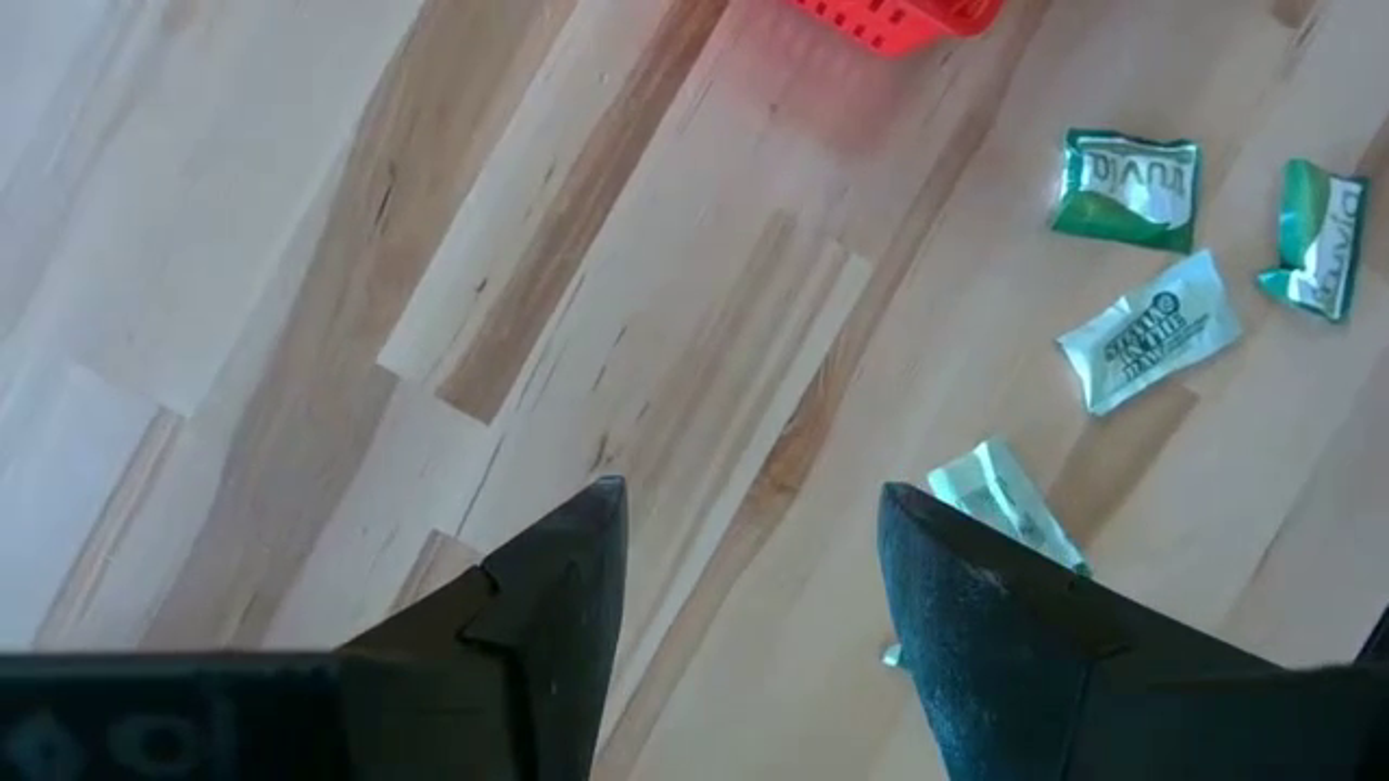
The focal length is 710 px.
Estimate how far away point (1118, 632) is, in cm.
6.3
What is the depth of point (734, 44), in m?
0.24
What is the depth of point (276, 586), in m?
0.24
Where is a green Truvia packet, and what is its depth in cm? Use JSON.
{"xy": [1131, 183], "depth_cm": 23.8}
